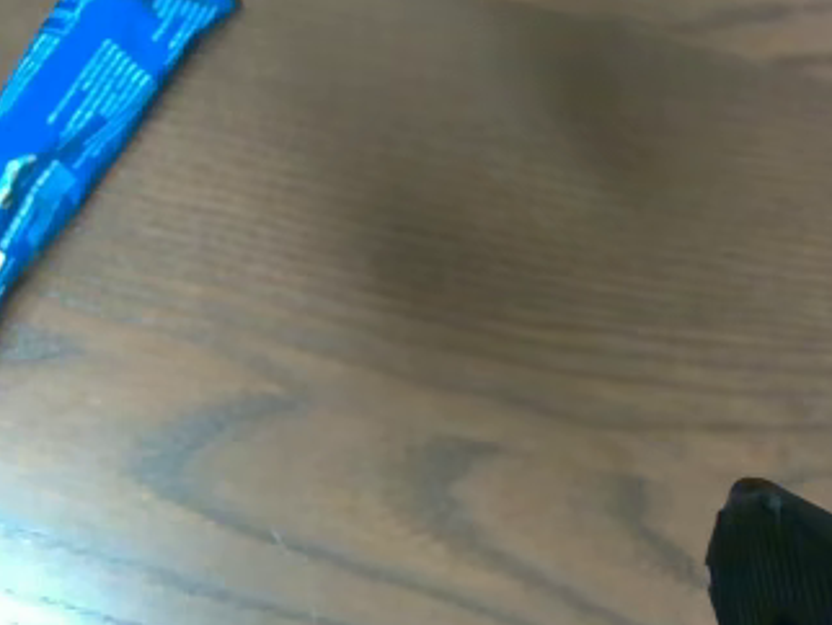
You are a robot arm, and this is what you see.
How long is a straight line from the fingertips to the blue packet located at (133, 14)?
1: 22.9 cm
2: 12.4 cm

1

